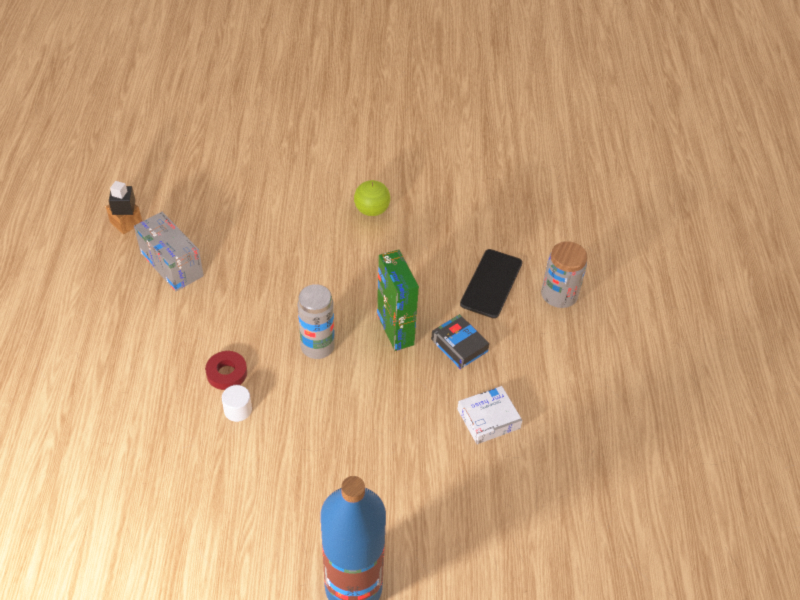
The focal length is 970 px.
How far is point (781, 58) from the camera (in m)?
2.363
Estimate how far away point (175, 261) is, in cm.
177.3
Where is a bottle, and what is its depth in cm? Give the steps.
Position in the image: (353, 542)
Edge pixels: (322, 538), (384, 538)
Size in pixels = 384 - 322 = 62 px
Physical size ≈ 8.2 cm
Distance from the camera = focal length · physical size / size in pixels = 970 · 8.2 / 62 = 128.3 cm
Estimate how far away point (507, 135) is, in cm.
214.7
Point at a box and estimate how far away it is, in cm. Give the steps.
Position in the image: (489, 415)
Edge pixels: (465, 423), (513, 406)
Size in pixels = √((513 - 465)² + (423 - 406)²) = 51 px
Physical size ≈ 9.0 cm
Distance from the camera = focal length · physical size / size in pixels = 970 · 9.0 / 51 = 171.2 cm
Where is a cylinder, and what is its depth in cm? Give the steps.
Position in the image: (236, 403)
Edge pixels: (234, 386), (239, 420)
Size in pixels = √((239 - 234)² + (420 - 386)²) = 34 px
Physical size ≈ 5.7 cm
Distance from the camera = focal length · physical size / size in pixels = 970 · 5.7 / 34 = 162.6 cm
